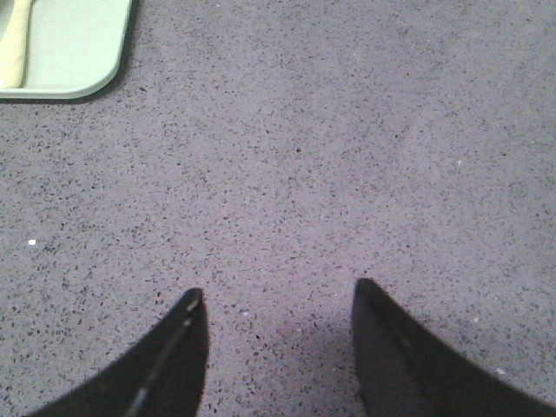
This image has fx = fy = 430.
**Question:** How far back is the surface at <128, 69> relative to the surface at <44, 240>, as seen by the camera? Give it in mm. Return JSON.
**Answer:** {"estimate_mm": 73}

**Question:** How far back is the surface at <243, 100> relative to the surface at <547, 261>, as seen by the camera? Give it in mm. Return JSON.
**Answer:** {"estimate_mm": 52}

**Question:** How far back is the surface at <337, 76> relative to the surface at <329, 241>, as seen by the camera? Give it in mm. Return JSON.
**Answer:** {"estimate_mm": 72}

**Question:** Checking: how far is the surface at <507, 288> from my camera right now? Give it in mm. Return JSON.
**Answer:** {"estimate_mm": 255}

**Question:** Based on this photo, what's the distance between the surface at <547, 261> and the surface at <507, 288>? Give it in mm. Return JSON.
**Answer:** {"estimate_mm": 35}

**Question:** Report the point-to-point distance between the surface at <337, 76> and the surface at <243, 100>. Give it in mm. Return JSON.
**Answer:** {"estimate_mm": 78}

